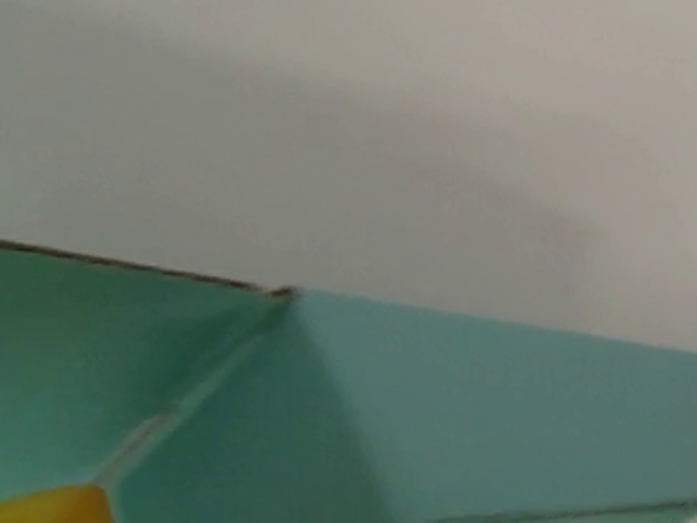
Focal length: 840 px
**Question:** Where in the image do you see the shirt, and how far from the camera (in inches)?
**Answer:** No shirt in view, so I can't say.

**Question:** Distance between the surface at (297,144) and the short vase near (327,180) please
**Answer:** I can't spot any short vase.

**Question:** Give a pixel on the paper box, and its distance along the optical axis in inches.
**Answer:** (427,429), 4.7 inches

